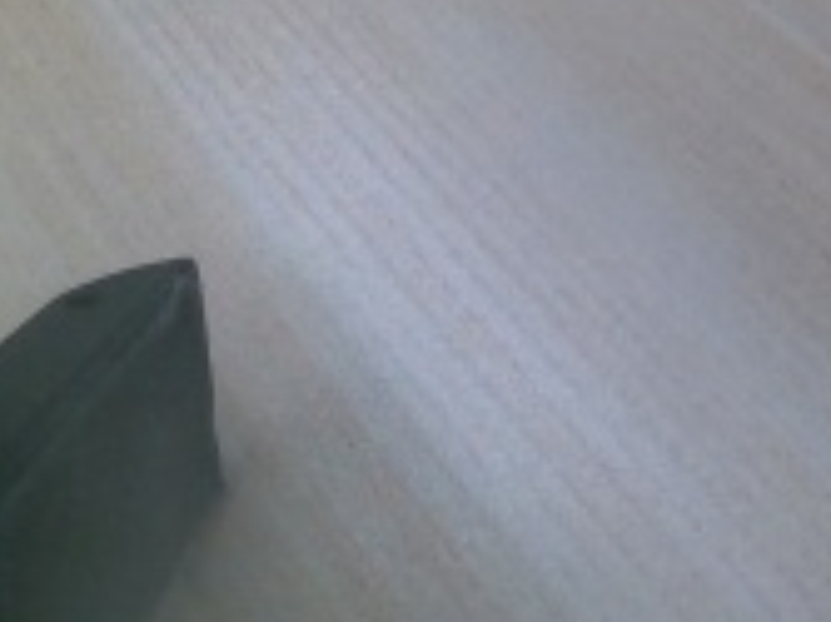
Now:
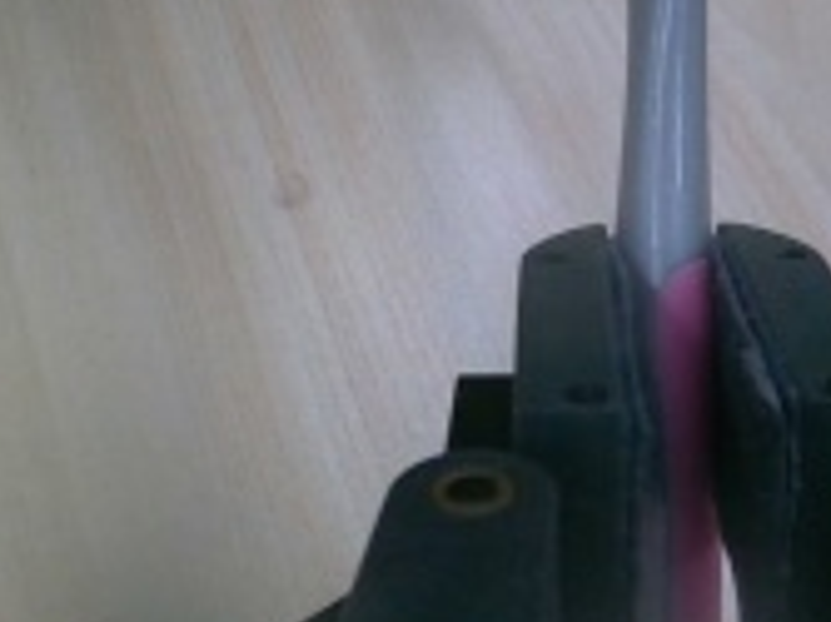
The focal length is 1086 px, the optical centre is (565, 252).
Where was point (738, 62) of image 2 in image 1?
out of view
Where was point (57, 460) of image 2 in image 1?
out of view
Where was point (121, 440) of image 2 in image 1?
out of view
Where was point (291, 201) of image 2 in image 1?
out of view
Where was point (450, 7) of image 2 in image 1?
out of view
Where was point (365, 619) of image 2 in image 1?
on the gripper
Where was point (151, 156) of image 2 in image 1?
out of view
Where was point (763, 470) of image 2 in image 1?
on the gripper
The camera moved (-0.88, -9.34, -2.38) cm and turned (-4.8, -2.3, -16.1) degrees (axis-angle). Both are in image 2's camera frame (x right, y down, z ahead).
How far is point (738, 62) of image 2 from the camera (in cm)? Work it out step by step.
In image 1: out of view, so can't triangulate
Estimated depth ≈ 18.7 cm
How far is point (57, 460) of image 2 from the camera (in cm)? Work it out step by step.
In image 1: out of view, so can't triangulate
Estimated depth ≈ 15.2 cm
